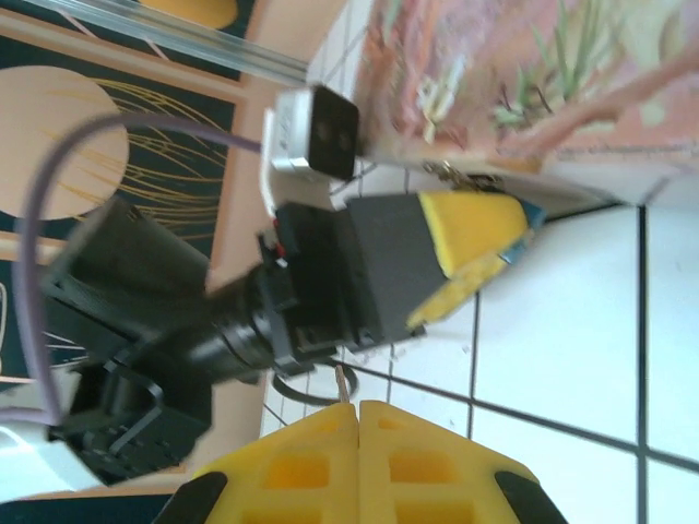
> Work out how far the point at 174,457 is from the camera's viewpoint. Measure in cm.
About 24.8cm
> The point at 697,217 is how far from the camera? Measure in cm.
About 15.7cm
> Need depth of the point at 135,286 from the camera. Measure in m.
About 0.201m
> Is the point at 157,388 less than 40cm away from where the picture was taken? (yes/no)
Yes
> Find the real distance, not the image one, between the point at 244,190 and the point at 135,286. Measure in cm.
About 62.3cm
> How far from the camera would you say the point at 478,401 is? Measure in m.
About 0.247m
